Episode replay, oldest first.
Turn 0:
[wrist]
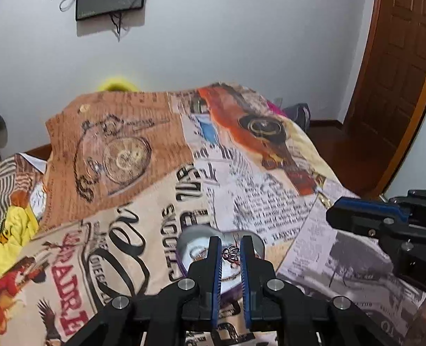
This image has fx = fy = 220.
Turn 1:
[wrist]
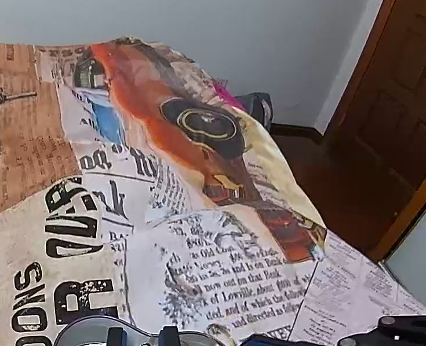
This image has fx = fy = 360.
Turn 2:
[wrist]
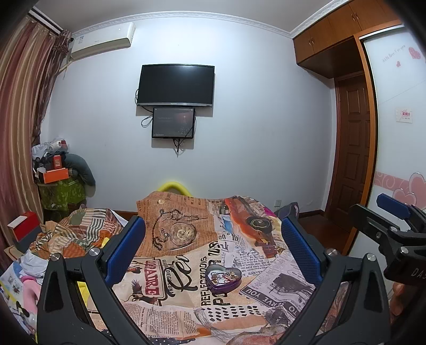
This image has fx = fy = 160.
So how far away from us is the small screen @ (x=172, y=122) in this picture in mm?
1422 millimeters.
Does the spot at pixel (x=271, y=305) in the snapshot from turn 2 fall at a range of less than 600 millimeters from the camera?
Yes.
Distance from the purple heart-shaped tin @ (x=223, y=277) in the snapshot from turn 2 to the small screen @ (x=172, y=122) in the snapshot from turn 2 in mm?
1336 millimeters.
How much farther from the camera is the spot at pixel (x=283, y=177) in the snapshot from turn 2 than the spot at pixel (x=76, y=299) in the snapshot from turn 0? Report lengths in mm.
1621 millimeters.
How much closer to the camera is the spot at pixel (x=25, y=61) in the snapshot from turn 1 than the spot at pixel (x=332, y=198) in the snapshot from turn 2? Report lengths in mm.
1237 millimeters.
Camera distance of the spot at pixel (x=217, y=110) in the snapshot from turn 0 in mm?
705 millimeters.
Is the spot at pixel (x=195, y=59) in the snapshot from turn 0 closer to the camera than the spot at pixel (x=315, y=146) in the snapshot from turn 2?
Yes.
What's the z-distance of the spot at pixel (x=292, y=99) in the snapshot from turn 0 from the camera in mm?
1690 millimeters.
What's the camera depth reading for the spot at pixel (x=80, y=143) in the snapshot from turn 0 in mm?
464 millimeters.
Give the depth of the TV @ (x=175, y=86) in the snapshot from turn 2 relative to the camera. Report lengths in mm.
1362 millimeters.
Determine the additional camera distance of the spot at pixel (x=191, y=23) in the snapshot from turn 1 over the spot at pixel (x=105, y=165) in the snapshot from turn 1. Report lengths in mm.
1092 millimeters.
